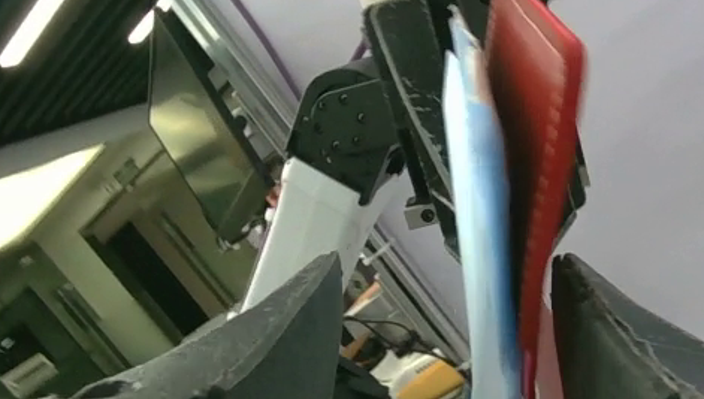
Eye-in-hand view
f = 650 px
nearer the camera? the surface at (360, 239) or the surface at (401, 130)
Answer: surface at (401, 130)
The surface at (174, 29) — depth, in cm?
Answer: 65.2
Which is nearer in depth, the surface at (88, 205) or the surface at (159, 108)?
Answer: surface at (159, 108)
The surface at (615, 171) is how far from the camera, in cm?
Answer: 63.3
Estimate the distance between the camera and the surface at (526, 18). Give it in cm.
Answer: 11.8
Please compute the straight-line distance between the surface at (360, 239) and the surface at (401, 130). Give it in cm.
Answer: 14.7
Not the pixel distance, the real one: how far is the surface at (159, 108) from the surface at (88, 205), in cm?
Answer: 454.4
